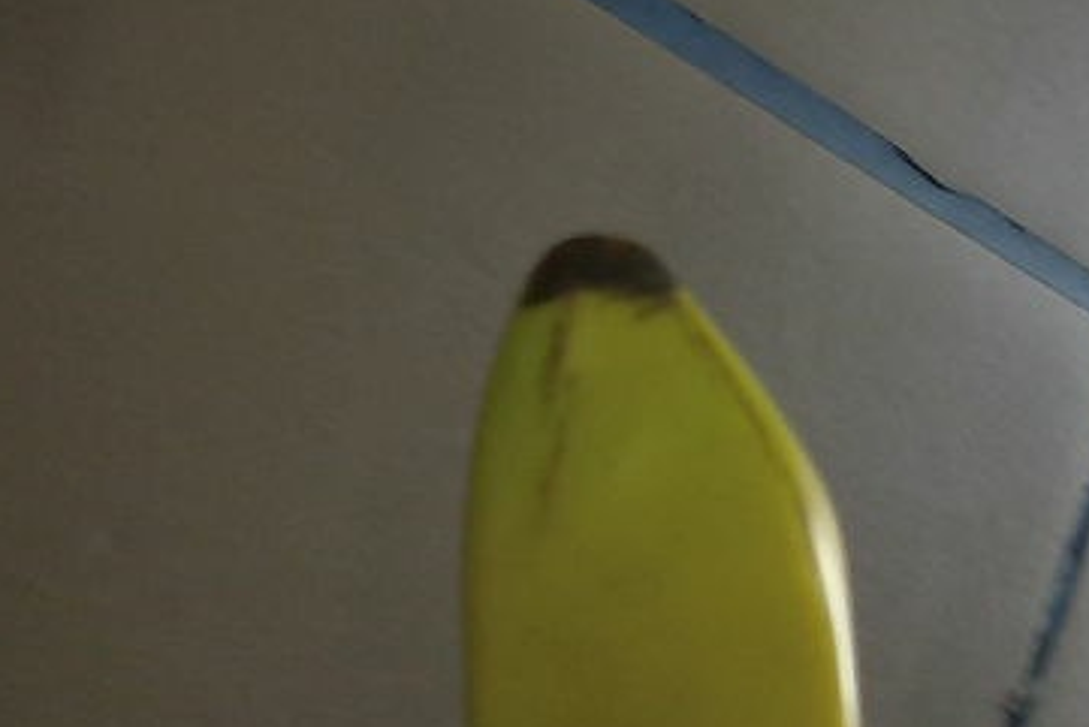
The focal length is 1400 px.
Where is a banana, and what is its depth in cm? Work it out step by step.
Location: (662, 707)
Endpoints: (467, 568), (843, 557)
Size in the image = √((843 − 467)² + (568 − 557)²) = 376 px
Real size ≈ 3.3 cm
Depth = focal length × real size / size in the image = 1400 × 3.3 / 376 = 12.3 cm
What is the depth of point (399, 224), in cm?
27.2
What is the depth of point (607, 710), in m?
0.12
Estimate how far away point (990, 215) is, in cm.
36.0
